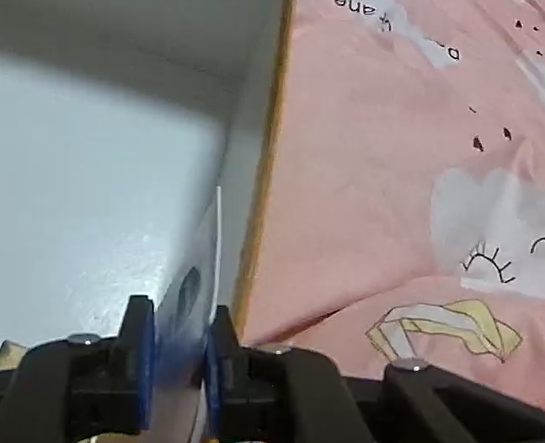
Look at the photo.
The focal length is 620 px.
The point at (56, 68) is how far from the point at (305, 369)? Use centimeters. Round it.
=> Approximately 32cm.
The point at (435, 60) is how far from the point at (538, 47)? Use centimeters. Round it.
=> Approximately 34cm.
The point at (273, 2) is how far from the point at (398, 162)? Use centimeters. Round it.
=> Approximately 13cm.
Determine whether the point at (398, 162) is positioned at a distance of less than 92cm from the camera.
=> Yes
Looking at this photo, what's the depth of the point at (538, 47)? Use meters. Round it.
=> Estimated at 0.88m.
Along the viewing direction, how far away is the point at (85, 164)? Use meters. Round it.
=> Maybe 0.34m.
